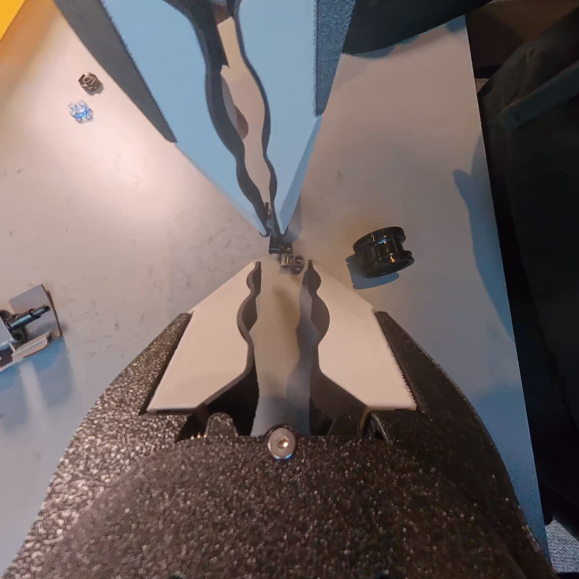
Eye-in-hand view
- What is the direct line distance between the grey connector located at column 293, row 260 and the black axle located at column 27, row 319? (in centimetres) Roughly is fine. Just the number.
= 17
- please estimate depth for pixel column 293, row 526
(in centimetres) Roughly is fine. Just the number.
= 4
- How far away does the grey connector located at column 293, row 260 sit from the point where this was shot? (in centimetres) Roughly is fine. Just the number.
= 16
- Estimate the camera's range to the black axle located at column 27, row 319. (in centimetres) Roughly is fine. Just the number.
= 15
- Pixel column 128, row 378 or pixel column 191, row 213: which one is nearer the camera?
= pixel column 128, row 378
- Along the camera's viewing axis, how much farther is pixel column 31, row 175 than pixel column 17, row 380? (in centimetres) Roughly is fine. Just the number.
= 4
